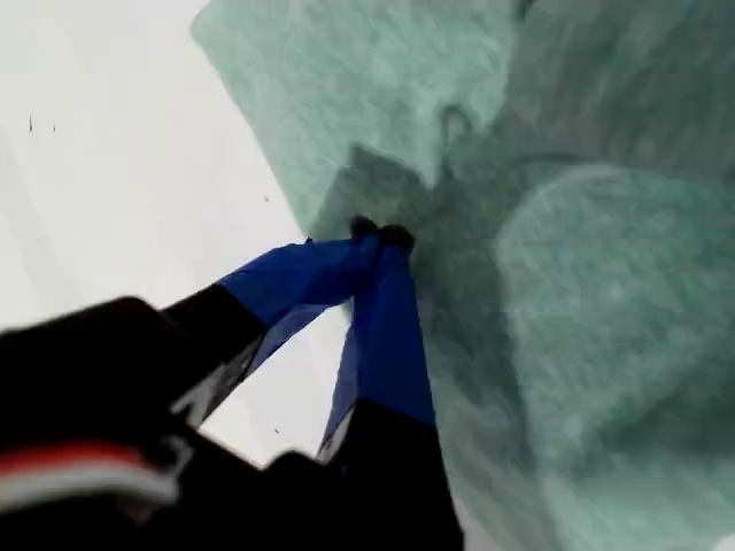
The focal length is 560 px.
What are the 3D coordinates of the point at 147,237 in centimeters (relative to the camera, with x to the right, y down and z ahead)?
(-9.5, -1.7, 24.9)

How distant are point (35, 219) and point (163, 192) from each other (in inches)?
4.28

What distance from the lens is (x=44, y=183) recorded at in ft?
0.93

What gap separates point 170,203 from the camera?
235 millimetres

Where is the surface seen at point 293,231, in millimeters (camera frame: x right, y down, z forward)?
(-25, -16, 200)

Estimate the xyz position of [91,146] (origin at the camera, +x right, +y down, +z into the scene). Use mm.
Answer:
(-122, -58, 254)

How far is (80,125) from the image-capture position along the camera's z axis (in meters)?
0.25

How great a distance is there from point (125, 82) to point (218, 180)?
0.06 meters

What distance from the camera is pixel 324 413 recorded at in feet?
0.71

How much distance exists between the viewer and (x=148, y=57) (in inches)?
8.56

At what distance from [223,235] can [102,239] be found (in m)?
0.08

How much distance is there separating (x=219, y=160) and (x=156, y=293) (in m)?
0.08

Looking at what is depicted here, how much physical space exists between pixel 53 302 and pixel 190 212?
0.13 metres

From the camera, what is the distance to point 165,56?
0.697ft

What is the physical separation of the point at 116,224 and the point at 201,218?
59 mm

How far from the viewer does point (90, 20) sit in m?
0.23

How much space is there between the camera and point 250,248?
21.5 centimetres

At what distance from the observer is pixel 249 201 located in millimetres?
209
